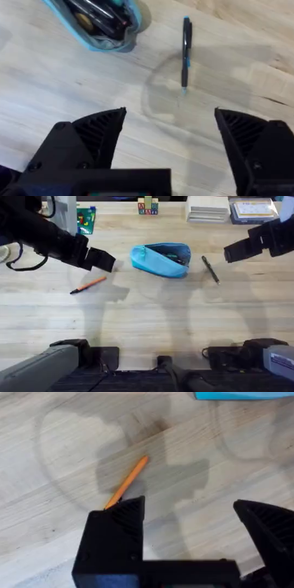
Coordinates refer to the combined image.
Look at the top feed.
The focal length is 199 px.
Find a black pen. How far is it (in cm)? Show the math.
Position in the image: (186, 50)
Endpoints: (185, 91), (187, 17)
Apparent size = √((187 - 185)² + (91 - 17)²) = 74 px
Physical size ≈ 13.9 cm
Depth = focal length × physical size / apparent size = 199 × 13.9 / 74 = 37.4 cm
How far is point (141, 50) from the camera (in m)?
0.383
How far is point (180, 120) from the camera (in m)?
0.407
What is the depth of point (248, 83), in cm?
38.9
